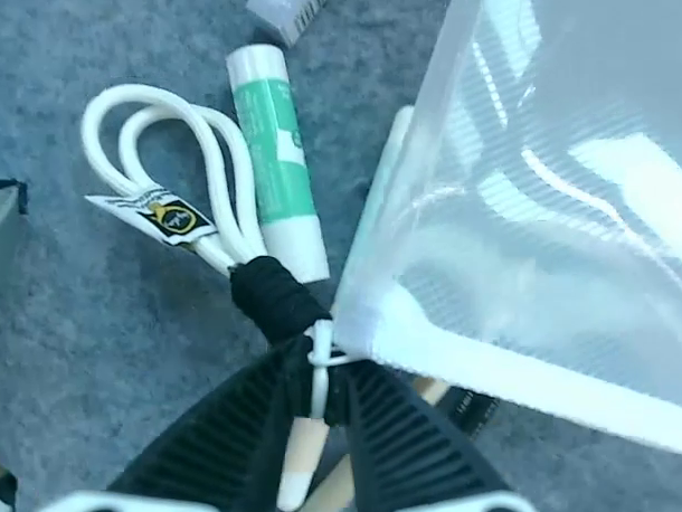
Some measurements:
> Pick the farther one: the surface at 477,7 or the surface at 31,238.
The surface at 31,238.
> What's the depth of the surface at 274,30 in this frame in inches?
~7.0 inches.
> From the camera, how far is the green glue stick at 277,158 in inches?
~6.7 inches.
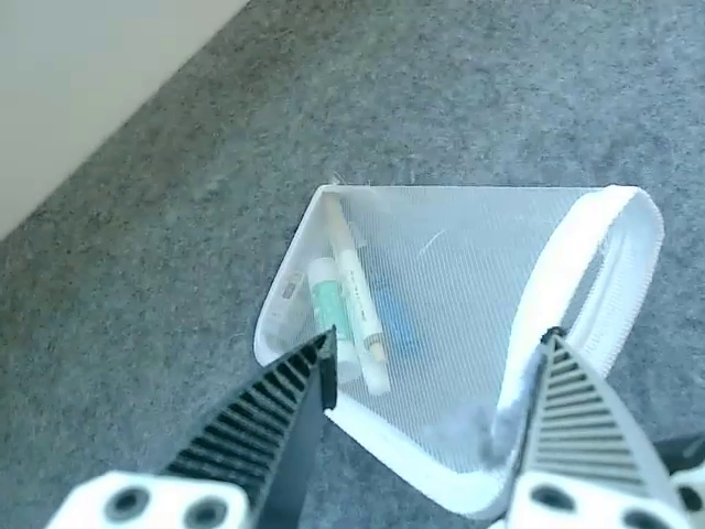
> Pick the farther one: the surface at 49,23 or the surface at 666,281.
The surface at 49,23.
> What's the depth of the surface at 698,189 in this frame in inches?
~11.4 inches.
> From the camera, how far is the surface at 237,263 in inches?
~13.9 inches.
